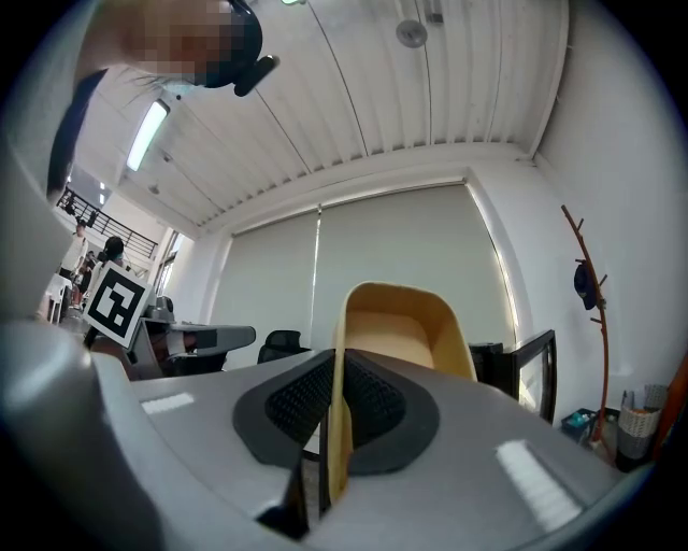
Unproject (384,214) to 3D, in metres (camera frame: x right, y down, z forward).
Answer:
(0.419, -0.577, 1.566)

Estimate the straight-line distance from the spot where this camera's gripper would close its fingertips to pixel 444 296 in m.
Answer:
1.305

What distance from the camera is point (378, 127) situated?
4.090 feet

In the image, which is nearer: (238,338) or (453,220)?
(238,338)

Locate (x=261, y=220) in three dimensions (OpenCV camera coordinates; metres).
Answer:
(-1.147, -0.736, 2.119)

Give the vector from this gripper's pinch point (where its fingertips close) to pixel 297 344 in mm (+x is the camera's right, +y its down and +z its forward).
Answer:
(-324, 479, 1001)

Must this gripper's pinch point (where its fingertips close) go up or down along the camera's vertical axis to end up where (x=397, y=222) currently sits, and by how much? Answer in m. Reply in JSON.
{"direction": "up", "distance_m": 0.532}

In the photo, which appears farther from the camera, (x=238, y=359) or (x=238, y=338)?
(x=238, y=359)

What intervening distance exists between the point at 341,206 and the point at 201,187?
2.034m

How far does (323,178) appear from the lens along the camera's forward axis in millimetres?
1701

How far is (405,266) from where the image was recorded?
1.320 metres

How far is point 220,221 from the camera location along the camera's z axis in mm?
2292

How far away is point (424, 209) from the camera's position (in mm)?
1441

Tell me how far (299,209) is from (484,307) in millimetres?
2152

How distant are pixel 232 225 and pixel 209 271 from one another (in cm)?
78.7

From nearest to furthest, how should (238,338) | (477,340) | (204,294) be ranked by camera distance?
1. (238,338)
2. (477,340)
3. (204,294)

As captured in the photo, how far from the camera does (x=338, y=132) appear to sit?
51.37 inches

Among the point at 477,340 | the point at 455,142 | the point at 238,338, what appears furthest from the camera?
the point at 455,142

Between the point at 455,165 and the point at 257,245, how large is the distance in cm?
252.1

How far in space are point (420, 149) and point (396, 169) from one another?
1.196ft

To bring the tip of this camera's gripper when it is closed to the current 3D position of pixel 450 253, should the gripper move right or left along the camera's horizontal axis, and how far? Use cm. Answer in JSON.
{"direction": "right", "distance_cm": 91.8}

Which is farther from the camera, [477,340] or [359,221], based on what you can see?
[359,221]

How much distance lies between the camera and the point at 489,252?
1104 millimetres

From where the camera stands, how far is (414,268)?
129.0cm

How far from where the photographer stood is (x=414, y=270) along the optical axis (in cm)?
128.3

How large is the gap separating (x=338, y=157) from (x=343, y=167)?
0.409 ft

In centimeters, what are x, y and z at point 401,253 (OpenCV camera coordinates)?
(51.3, -16.2, 137.1)
